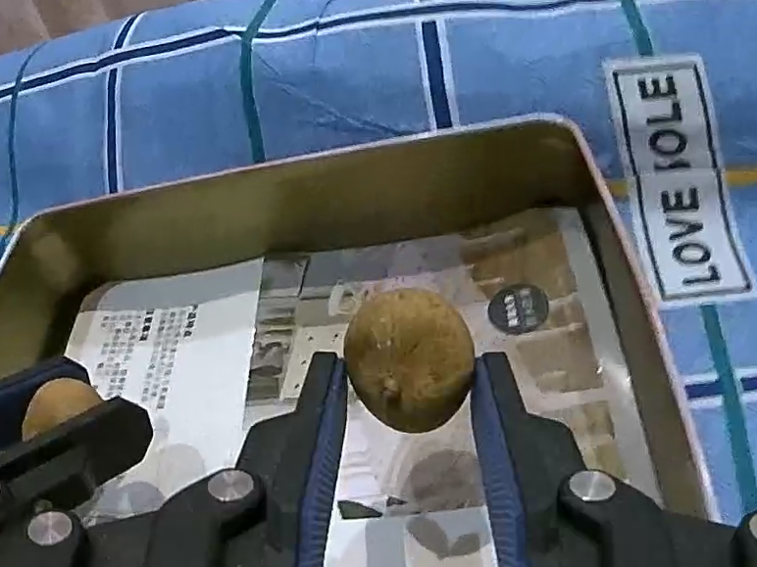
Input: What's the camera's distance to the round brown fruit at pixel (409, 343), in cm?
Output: 11.1
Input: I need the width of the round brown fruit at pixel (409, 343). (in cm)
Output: 2.5
